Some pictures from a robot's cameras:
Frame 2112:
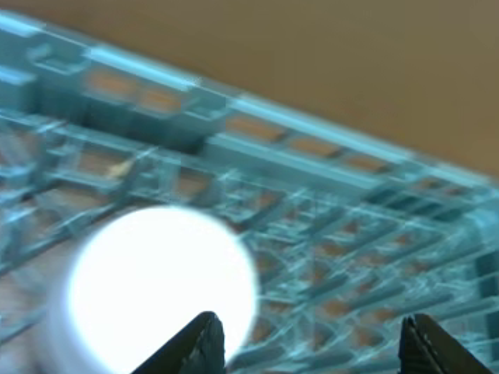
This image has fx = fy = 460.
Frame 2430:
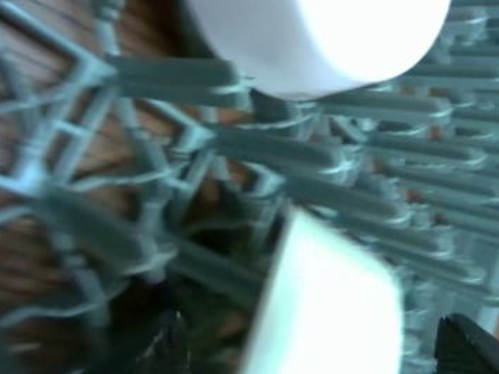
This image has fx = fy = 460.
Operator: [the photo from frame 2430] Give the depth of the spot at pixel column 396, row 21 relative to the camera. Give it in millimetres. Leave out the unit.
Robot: 156
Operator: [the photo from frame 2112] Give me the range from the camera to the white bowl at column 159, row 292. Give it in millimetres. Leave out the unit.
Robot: 248
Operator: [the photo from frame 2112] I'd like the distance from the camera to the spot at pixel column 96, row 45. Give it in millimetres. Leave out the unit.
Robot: 285
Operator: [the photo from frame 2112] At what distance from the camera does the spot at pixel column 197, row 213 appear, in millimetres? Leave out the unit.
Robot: 275
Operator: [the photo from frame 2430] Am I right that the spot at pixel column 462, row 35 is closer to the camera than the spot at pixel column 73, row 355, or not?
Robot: no
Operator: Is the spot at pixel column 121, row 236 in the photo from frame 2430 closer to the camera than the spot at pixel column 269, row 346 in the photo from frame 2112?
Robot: yes
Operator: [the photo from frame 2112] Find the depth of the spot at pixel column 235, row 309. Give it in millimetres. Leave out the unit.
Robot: 261
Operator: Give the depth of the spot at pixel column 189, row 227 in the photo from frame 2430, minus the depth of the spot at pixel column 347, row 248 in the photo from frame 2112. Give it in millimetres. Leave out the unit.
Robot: -190
